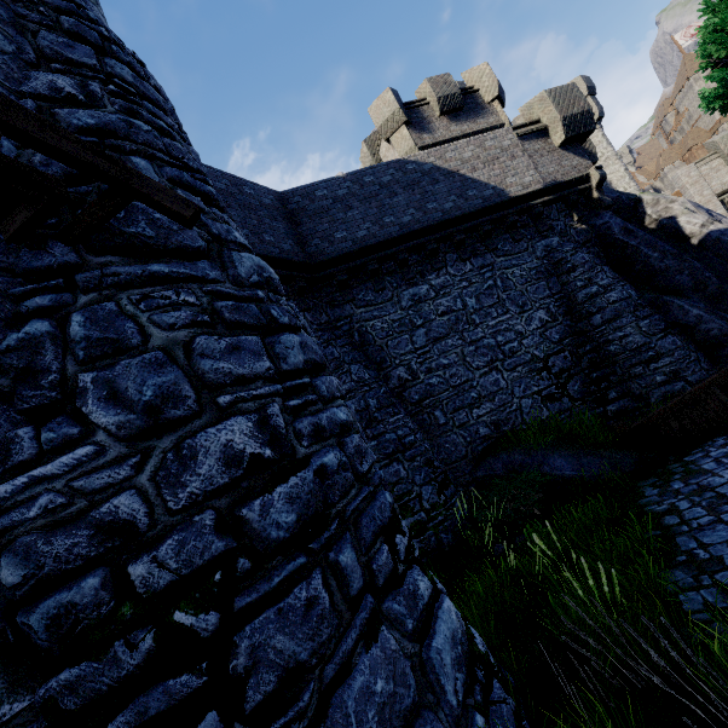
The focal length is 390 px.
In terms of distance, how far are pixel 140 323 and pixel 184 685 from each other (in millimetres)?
2302

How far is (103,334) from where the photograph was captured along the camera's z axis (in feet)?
8.99

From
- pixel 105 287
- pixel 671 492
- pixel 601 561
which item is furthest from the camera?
pixel 671 492

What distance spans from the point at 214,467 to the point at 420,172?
39.9ft

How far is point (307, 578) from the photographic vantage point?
2.65 m

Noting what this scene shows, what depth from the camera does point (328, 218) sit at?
11.4 m

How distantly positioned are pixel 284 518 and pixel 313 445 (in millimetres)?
852

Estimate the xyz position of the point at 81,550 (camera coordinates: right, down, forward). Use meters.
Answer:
(-1.56, 1.02, 2.11)

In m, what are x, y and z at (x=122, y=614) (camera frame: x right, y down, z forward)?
(-1.34, 1.39, 2.14)

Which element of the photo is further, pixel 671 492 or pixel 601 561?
pixel 671 492

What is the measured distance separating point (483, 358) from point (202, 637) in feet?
34.4

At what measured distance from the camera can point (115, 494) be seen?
2.29 meters

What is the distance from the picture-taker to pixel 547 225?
12.8 metres

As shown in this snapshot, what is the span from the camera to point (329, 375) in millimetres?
4515

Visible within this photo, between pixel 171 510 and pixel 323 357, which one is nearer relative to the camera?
pixel 171 510

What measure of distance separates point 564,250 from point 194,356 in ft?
42.4

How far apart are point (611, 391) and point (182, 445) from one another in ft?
40.2

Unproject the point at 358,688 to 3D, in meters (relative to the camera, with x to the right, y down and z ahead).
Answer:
(-0.04, 2.08, 2.51)

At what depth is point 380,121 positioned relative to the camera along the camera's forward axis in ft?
58.9

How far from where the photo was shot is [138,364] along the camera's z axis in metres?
2.63

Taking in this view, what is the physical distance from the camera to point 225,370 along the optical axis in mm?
2859

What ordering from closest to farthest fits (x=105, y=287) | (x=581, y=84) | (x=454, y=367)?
(x=105, y=287) < (x=454, y=367) < (x=581, y=84)

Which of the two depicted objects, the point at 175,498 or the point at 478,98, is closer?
the point at 175,498
